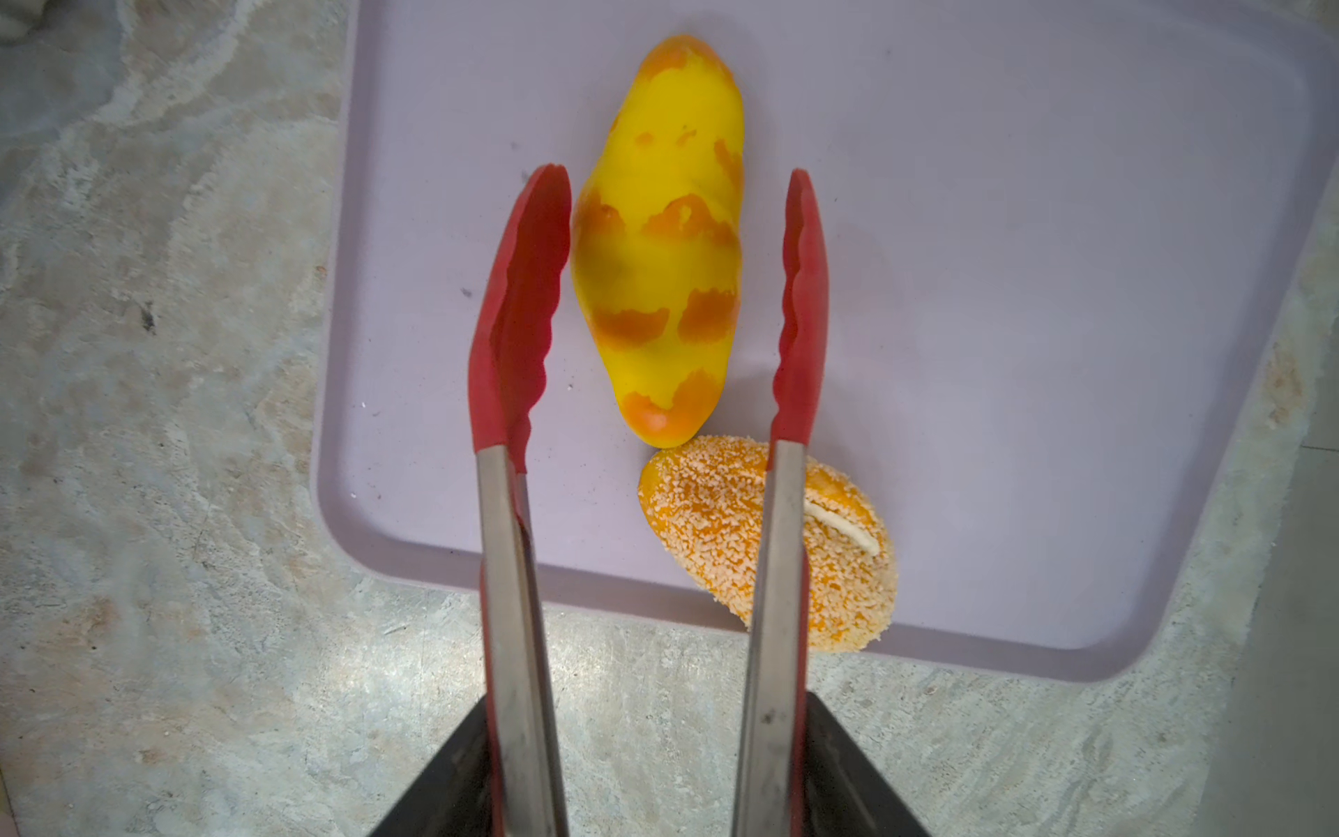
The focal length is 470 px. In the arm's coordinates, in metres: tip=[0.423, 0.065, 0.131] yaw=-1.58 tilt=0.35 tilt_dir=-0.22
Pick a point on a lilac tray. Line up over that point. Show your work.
Lilac tray: pixel (1067, 164)
Where the gripper would land: (620, 543)
Offset right in the image ≈ 0.183 m
Offset up in the image ≈ 0.147 m
Image right, in the arm's axes = (cos(yaw), sin(yaw)) = (cos(-1.58), sin(-1.58)) = (-0.009, -1.000)
Image up, in the arm's axes = (-sin(yaw), cos(yaw)) = (1.000, -0.009)
Move = offset right × image right + offset up × image up = 0.183 × (-0.009, -1.000) + 0.147 × (1.000, -0.009) = (0.145, -0.184) m
New position = tip + move = (0.423, 0.065) + (0.145, -0.184) = (0.568, -0.119) m
Length of the move = √(0.145² + (-0.184)²) = 0.234 m
Lined up to begin with (within 0.02 m)? 0.234 ≥ 0.02, so no
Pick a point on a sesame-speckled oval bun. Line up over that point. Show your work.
Sesame-speckled oval bun: pixel (704, 480)
Where the gripper would land: (620, 543)
Offset right in the image ≈ 0.028 m
Offset up in the image ≈ 0.031 m
Image right, in the arm's axes = (cos(yaw), sin(yaw)) = (cos(-1.58), sin(-1.58)) = (-0.009, -1.000)
Image up, in the arm's axes = (-sin(yaw), cos(yaw)) = (1.000, -0.009)
Move = offset right × image right + offset up × image up = 0.028 × (-0.009, -1.000) + 0.031 × (1.000, -0.009) = (0.031, -0.028) m
New position = tip + move = (0.423, 0.065) + (0.031, -0.028) = (0.454, 0.037) m
Length of the move = √(0.031² + (-0.028)²) = 0.042 m
Lined up to begin with (within 0.02 m)? 0.042 ≥ 0.02, so no
